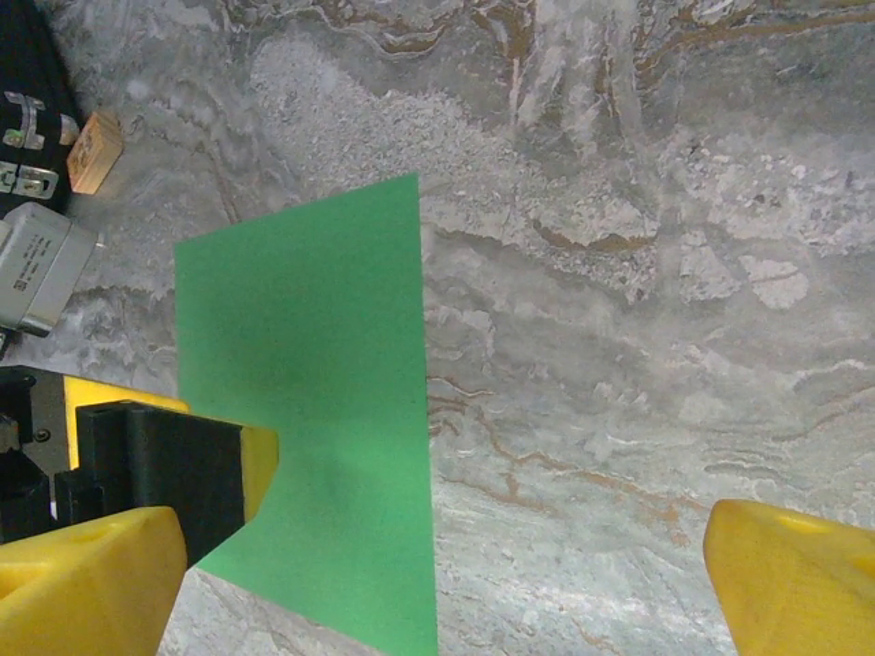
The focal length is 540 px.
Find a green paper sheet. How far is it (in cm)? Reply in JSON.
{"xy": [302, 335], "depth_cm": 25.3}
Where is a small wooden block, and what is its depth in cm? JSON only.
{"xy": [99, 146], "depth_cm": 36.4}
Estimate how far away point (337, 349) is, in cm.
23.8
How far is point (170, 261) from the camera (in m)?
0.331
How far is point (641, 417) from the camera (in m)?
0.157
